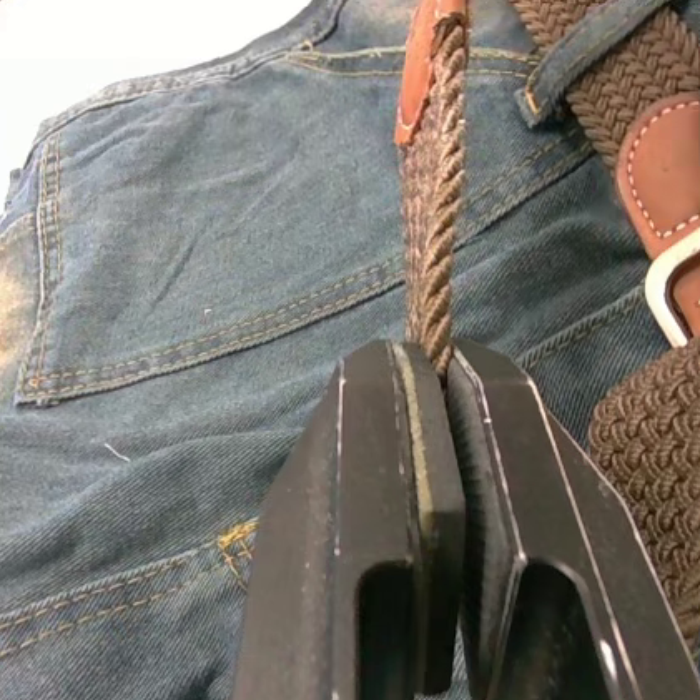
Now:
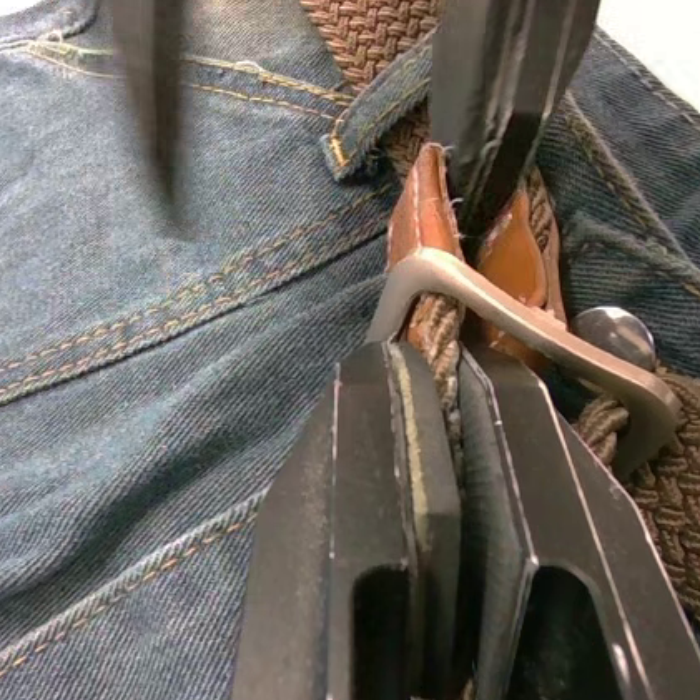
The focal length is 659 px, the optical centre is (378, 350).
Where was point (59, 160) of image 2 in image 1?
[317, 144]
